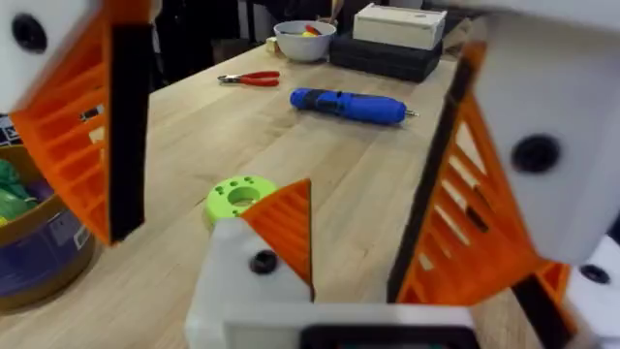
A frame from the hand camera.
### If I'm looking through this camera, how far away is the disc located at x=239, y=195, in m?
About 0.436 meters

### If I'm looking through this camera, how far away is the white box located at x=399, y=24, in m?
About 0.775 meters

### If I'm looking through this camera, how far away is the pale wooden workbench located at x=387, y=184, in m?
About 0.477 meters

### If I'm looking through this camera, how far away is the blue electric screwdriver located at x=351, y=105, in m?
About 0.605 meters

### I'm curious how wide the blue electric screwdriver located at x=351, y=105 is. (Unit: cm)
About 4.6 centimeters

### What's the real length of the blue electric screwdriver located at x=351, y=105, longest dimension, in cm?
About 21.1 centimeters

